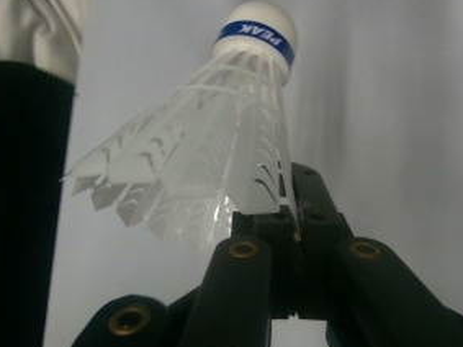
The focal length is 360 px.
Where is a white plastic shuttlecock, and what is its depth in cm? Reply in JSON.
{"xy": [192, 164], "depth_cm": 7.2}
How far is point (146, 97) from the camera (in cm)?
21.4
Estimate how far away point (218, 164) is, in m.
0.073
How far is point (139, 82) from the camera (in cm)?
21.6
